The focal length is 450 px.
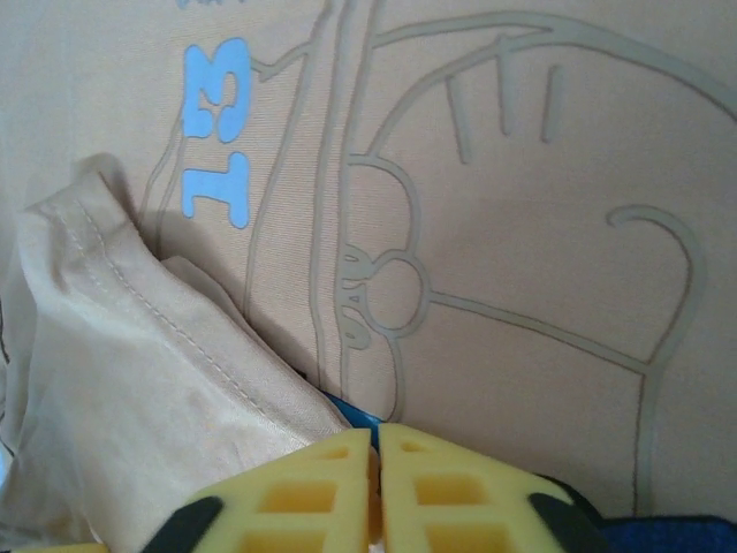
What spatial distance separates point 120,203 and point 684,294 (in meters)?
0.15

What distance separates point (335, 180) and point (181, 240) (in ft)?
0.19

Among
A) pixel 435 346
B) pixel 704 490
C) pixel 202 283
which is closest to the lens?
pixel 704 490

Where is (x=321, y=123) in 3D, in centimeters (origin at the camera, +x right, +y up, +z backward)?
(-1.0, 3.3, -9.6)

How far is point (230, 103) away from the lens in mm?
111

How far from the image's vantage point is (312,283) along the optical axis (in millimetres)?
104

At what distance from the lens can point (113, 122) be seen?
144mm

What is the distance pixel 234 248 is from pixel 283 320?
0.079ft

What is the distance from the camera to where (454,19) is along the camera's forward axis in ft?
0.25

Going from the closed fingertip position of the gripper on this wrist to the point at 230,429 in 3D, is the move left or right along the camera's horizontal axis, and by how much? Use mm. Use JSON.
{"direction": "left", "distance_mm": 37}

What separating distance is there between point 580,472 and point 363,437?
38 millimetres

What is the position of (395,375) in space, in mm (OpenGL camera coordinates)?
(5, -20, -94)

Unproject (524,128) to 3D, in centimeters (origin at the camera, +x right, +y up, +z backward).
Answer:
(2.5, 2.4, -7.3)

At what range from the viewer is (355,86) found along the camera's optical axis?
0.09 meters

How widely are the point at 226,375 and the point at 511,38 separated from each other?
97mm

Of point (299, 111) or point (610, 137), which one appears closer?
point (610, 137)

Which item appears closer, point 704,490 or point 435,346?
point 704,490

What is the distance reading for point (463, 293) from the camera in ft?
0.27

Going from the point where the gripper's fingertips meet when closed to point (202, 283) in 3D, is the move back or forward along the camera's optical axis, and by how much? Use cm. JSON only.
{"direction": "forward", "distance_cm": 3.1}

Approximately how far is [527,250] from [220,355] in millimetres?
81

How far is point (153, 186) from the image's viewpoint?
0.444ft

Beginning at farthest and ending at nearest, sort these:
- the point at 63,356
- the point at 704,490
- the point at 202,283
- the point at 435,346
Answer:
1. the point at 63,356
2. the point at 202,283
3. the point at 435,346
4. the point at 704,490

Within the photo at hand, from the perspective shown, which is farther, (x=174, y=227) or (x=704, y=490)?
(x=174, y=227)

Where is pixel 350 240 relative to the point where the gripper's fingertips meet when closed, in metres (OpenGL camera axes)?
(-0.005, 0.043, -0.003)

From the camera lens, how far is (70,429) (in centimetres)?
17.0

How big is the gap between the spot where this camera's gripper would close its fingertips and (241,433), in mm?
40

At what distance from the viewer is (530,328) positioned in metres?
0.08
